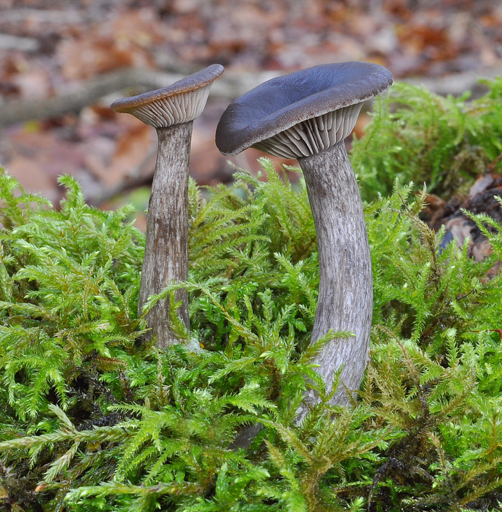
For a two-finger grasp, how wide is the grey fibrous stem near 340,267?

0.5 inches

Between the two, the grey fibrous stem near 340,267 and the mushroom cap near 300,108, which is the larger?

the grey fibrous stem

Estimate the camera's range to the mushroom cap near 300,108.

6.1 inches

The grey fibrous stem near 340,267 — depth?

7.1 inches

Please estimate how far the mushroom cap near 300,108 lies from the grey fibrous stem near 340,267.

1.8 inches

